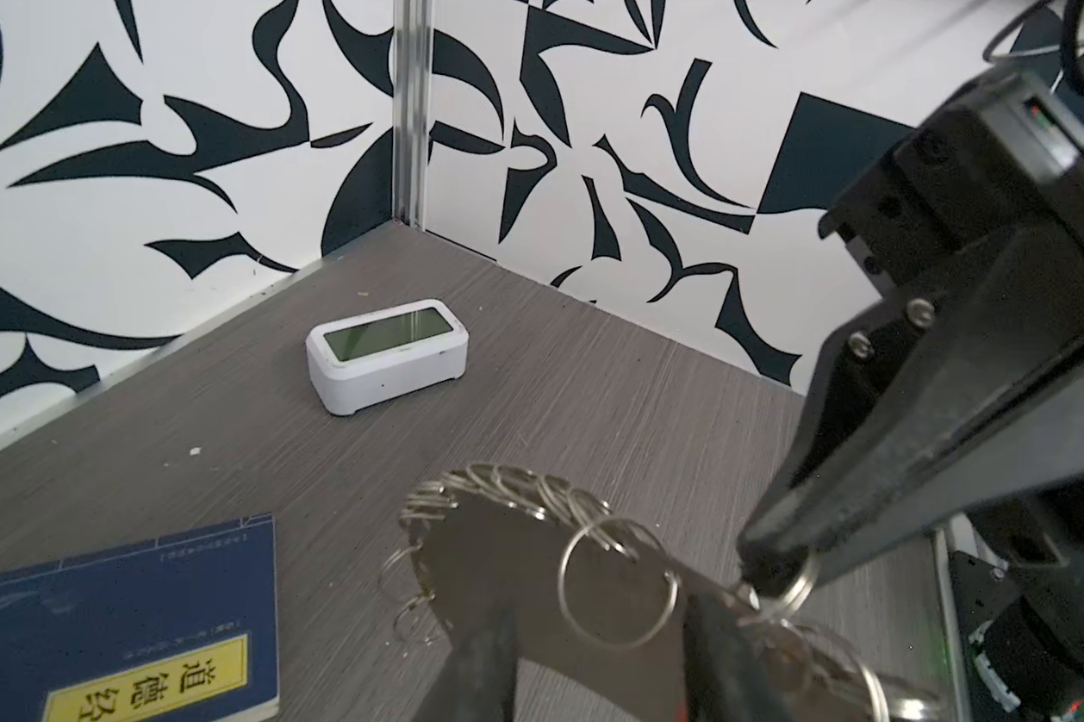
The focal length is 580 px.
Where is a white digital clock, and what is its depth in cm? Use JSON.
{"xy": [387, 353], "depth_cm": 52.2}
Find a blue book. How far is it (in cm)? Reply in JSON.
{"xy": [52, 685], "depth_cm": 31.2}
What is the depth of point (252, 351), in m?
0.56
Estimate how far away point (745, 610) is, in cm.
10.1
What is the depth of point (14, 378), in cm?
45.2
